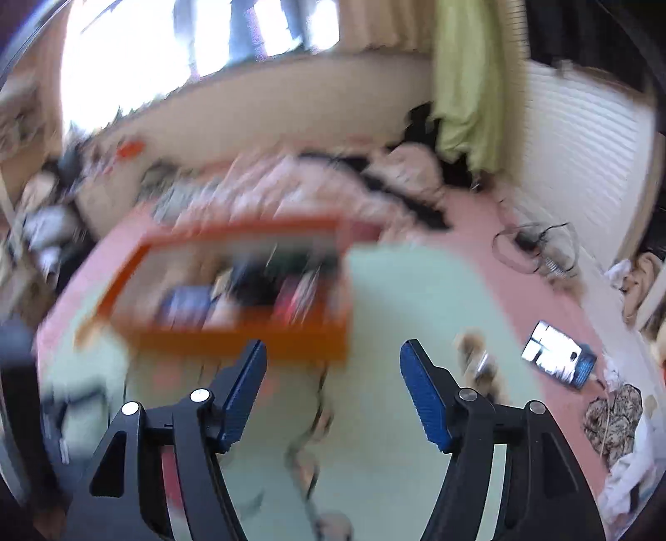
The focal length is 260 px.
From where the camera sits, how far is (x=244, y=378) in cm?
8.3

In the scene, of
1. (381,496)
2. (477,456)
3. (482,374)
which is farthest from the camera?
(482,374)

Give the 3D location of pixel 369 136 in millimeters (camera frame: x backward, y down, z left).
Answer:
(-899, -569, -162)

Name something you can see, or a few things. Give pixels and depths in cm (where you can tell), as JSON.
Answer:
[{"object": "cable", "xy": [537, 246]}, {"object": "pink bedsheet", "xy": [478, 232], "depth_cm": 57.8}, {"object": "lit phone", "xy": [558, 354]}]

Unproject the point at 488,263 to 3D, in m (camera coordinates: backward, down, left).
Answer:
(-0.495, -0.039, -0.357)

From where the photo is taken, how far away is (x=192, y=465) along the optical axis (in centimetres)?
4.3

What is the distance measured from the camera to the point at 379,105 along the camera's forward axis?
806mm

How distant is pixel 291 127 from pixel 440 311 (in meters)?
1.029

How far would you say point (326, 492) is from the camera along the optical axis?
12.9 centimetres

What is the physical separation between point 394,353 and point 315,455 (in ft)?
0.338

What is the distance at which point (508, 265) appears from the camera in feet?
1.577

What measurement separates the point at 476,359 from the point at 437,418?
0.149 m

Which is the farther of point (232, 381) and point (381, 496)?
point (381, 496)

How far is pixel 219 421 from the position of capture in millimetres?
62

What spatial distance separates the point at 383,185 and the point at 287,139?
561 mm

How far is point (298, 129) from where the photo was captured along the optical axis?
95.4cm

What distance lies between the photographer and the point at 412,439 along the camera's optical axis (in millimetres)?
150

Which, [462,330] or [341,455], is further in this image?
[462,330]
